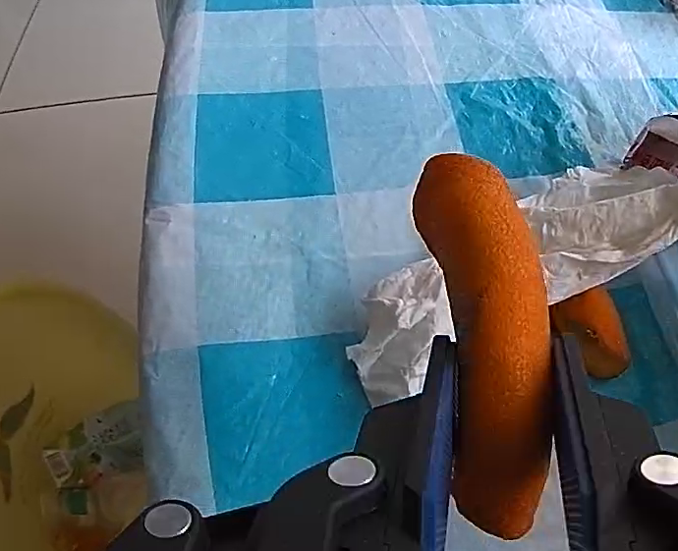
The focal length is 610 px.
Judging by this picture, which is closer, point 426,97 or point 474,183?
point 474,183

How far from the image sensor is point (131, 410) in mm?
564

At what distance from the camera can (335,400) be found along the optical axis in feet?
0.641

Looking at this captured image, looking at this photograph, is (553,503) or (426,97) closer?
(553,503)

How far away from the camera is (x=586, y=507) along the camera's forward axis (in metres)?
0.077

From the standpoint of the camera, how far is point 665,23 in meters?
0.295

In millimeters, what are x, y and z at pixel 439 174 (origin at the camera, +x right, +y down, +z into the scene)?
(20, -21, 122)

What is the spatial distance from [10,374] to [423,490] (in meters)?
0.491

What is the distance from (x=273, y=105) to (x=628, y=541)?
0.225m

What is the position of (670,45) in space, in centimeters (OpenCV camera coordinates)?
(18.3, -12.9, 28.6)

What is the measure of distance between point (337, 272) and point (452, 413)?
0.115m

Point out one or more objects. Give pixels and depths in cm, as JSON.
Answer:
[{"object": "blue checked table", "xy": [304, 115], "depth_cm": 25.2}, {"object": "yellow basin", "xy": [18, 419], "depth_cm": 49.2}]

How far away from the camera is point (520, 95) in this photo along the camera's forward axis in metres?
0.262

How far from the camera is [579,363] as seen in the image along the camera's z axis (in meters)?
0.105

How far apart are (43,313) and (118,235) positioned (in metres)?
0.313

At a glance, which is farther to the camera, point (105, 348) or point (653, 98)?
point (105, 348)

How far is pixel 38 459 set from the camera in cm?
51.9

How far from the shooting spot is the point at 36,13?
94.2 centimetres
